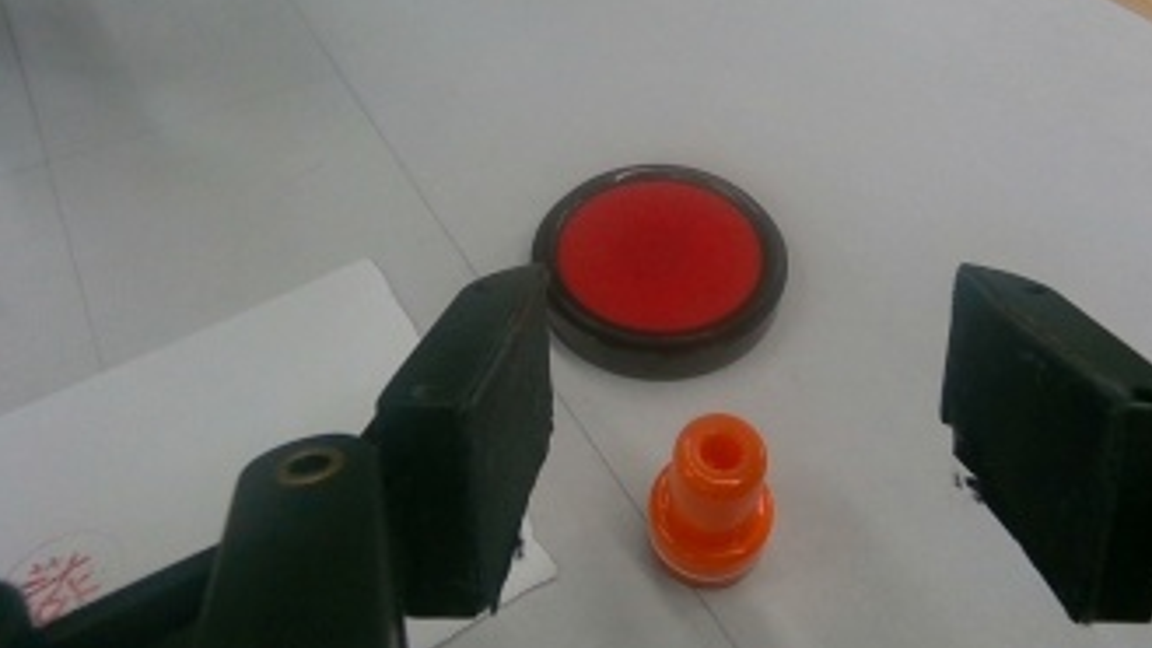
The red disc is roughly 55 millimeters across.
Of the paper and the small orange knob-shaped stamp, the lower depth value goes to the small orange knob-shaped stamp.
